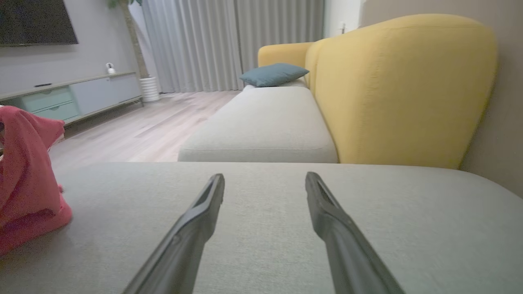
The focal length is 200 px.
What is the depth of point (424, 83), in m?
0.448
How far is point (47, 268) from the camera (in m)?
0.265
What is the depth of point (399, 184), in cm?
38.3
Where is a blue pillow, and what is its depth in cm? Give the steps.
Location: (269, 76)
Edge pixels: (244, 81), (304, 68)
Apparent size = √((304 - 244)² + (81 - 68)²) = 61 px
Real size ≈ 53.1 cm
Distance from the camera = focal length × real size / apparent size = 200 × 53.1 / 61 = 174.1 cm
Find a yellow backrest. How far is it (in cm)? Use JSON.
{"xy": [403, 74], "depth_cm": 45.0}
